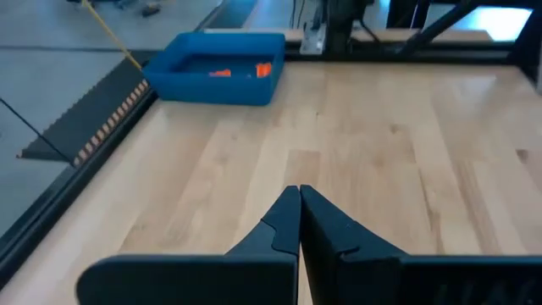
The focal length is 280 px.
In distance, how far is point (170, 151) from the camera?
455mm

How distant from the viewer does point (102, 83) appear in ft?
7.78

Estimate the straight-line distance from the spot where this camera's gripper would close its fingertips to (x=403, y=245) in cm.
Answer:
26.1

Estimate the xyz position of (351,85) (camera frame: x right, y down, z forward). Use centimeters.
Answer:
(15.6, -13.7, 54.3)

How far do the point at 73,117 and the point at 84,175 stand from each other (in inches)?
81.80

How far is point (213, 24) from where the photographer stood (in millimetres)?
3057

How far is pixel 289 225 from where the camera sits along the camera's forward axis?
0.238ft

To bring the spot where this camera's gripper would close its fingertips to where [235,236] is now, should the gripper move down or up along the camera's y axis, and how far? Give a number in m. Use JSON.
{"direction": "down", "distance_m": 0.081}

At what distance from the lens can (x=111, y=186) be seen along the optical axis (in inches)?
16.13

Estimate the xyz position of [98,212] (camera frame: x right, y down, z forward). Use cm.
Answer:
(-24.3, 7.9, 37.9)

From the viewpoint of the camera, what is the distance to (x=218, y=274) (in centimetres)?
3.5

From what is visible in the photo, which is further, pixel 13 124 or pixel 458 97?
pixel 13 124

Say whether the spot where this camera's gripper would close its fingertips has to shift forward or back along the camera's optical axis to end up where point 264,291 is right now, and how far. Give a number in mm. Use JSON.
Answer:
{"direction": "back", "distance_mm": 74}

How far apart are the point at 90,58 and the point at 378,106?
3160 millimetres

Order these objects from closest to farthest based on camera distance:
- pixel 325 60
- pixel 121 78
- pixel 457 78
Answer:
pixel 457 78 < pixel 325 60 < pixel 121 78

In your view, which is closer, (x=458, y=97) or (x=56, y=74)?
(x=458, y=97)

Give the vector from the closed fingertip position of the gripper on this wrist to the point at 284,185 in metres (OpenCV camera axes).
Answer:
(0.006, 0.024, 0.277)

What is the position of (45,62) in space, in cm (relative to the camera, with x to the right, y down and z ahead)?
(-231.8, -94.5, 275.8)

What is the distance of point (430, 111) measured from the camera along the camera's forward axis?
47.1 centimetres

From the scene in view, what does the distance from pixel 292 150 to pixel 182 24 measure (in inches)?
130.15

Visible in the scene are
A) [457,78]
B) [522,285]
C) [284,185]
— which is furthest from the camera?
[457,78]

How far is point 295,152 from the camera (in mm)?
430

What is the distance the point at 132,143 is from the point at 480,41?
0.75m

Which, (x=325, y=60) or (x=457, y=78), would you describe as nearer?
(x=457, y=78)

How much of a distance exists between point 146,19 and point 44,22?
147.2 cm

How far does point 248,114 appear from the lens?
19.89 inches

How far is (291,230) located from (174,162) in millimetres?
399
